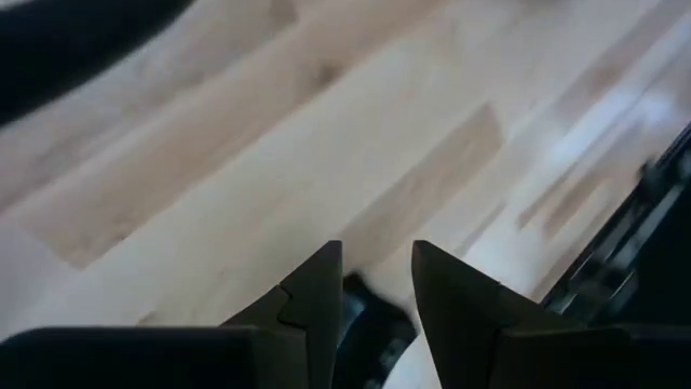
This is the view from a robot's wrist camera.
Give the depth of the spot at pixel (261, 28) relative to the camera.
about 21.3 centimetres
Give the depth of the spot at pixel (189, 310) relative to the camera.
about 22.4 centimetres
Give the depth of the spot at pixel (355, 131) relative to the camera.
about 25.4 centimetres
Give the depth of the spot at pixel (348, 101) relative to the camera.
about 24.6 centimetres
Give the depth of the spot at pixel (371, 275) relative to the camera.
about 28.3 centimetres
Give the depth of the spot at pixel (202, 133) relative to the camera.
about 20.9 centimetres
